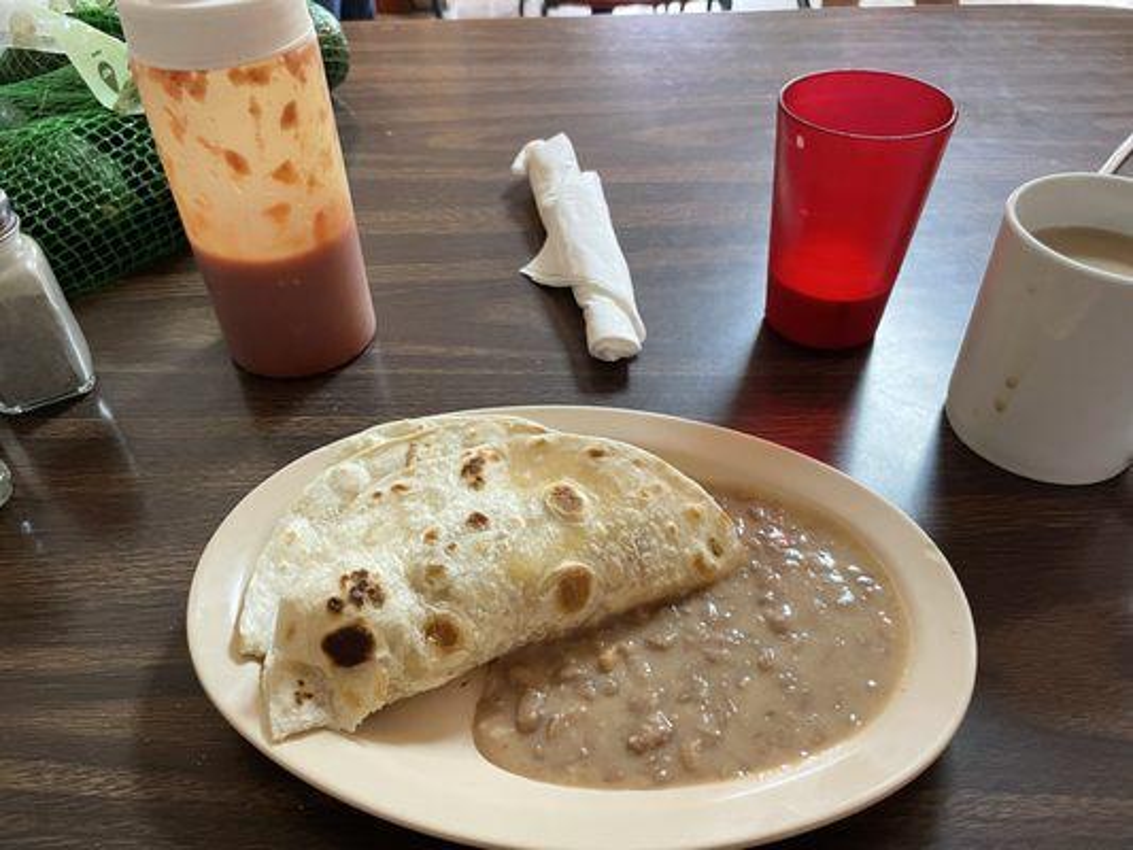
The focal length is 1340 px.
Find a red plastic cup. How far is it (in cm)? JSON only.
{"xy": [849, 198], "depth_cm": 58.1}
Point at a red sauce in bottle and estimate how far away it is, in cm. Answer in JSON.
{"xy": [294, 307], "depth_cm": 60.1}
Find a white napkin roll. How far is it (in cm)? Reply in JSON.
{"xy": [581, 247], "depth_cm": 66.8}
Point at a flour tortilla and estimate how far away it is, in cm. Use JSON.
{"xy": [470, 559], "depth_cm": 49.1}
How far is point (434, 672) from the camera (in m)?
0.476
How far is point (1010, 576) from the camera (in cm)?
52.1
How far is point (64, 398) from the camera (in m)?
0.610
